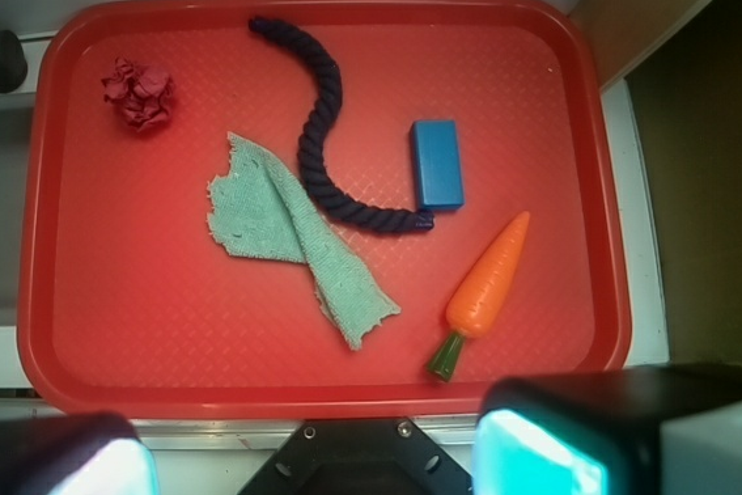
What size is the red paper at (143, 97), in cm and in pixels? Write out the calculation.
True span ≈ 4.7 cm
Edges: (105, 88), (170, 104)
Apparent span = sqrt((170 - 105)^2 + (104 - 88)^2) = 67 px
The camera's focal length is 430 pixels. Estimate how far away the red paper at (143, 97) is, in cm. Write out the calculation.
Distance from the camera = focal length * true span / apparent span = 430 * 4.7 / 67 = 30.2 cm
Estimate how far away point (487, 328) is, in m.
0.293
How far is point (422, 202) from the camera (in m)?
0.305
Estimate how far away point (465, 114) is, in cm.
32.5
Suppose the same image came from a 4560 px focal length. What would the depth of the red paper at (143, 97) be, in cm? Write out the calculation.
Distance from the camera = focal length * true span / apparent span = 4560 * 4.7 / 67 = 319.9 cm
